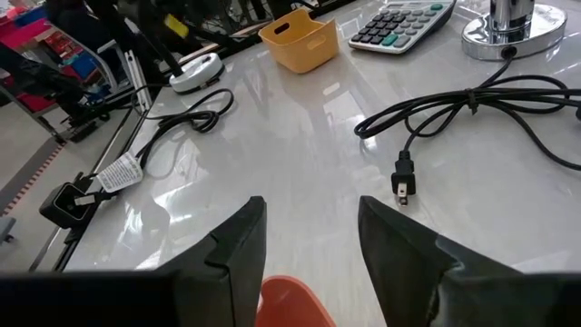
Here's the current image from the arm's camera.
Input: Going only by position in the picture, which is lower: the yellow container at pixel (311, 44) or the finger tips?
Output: The finger tips are lower in the picture.
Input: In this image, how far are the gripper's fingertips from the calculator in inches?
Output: The calculator is located 17.6 inches from the end effector's fingertips.
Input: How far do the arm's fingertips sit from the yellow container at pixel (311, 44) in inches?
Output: The distance from the fingertips to the yellow container is 16.3 inches.
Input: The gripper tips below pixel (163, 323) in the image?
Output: No.
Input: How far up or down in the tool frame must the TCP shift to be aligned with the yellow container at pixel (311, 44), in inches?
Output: In the gripper's own frame, the vertical correction needed to align with the yellow container at pixel (311, 44) is 2.6 inches up.
